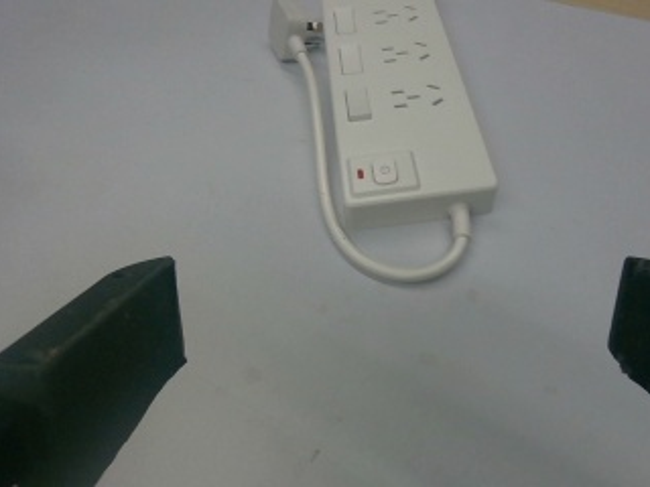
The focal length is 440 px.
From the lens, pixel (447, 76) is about 11.1 inches away.
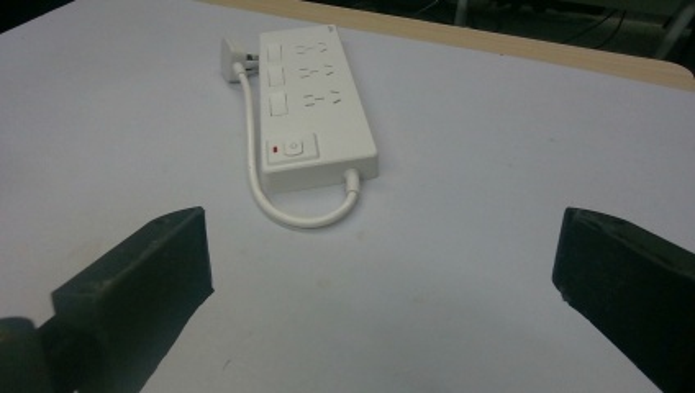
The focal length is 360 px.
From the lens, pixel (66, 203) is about 10.8 inches away.
